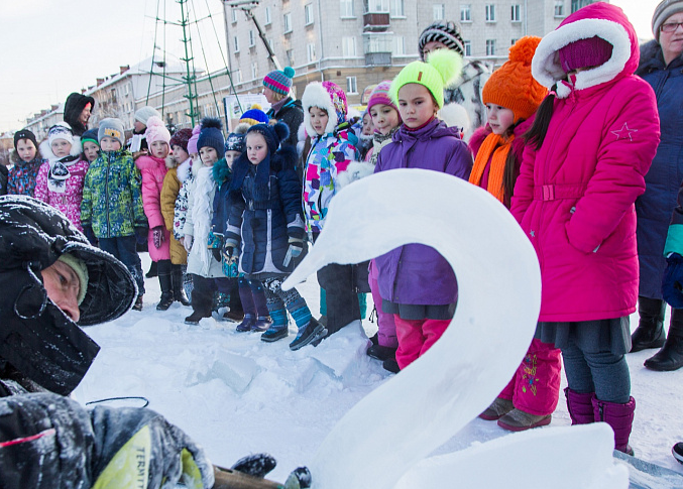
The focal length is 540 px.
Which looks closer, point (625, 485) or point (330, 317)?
point (625, 485)

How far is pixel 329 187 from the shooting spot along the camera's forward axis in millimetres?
3917

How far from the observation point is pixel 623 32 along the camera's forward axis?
7.16 ft

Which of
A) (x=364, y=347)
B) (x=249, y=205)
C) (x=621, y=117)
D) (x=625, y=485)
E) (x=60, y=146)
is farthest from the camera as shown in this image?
(x=60, y=146)

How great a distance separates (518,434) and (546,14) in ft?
113

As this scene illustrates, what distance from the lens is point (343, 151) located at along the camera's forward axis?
3.90 meters

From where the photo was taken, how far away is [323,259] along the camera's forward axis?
114 centimetres

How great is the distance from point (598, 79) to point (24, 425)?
2296 mm

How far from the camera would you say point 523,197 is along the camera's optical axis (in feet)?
8.48

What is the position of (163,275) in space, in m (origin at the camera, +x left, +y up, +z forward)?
(1.96, -0.35, 5.93)

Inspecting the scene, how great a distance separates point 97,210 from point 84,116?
2.11 m

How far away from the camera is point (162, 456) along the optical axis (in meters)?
0.94

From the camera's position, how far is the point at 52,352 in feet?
4.18

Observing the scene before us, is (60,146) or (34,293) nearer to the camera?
(34,293)

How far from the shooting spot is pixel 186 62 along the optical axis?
605 inches

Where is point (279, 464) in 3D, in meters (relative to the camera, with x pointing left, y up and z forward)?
(0.29, -1.03, 2.48)

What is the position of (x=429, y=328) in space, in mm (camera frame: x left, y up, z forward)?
(-483, -465, 2999)

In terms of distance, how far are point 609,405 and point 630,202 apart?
0.86m

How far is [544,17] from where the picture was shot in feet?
102

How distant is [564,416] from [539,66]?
69.3 inches

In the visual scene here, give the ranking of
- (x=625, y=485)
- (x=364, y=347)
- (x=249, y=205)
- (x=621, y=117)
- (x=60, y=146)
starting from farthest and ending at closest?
(x=60, y=146) > (x=249, y=205) > (x=364, y=347) > (x=621, y=117) > (x=625, y=485)

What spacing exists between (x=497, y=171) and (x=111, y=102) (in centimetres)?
4891

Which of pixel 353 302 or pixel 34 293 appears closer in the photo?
pixel 34 293
